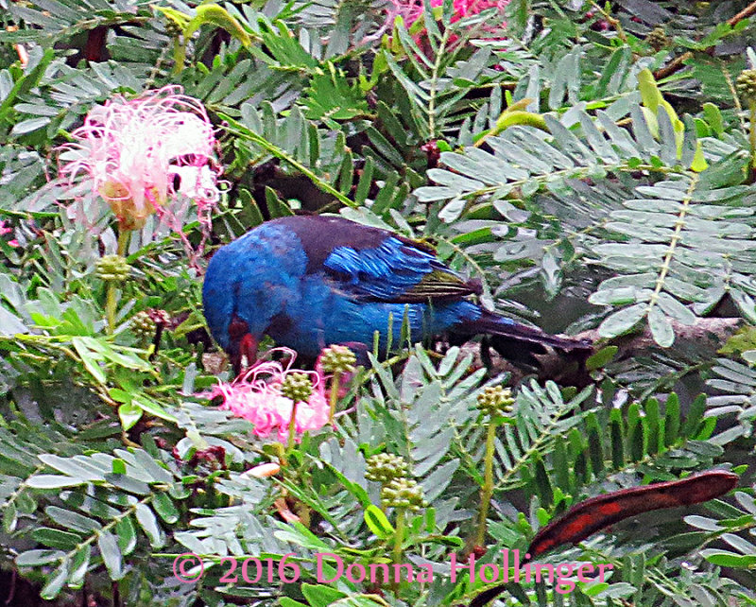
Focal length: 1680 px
Which has the larger depth value, the spot at <311, 324> or the spot at <262, 416>? Tell me briefly. The spot at <311, 324>, by depth.
Give the depth of the blue bird located at <347, 292> relative to the camera. Answer in m. Answer in a sentence. Its depth is about 0.52 meters.
closer to camera: the spot at <214, 248> or the spot at <740, 458>? Answer in a sentence. The spot at <740, 458> is closer to the camera.
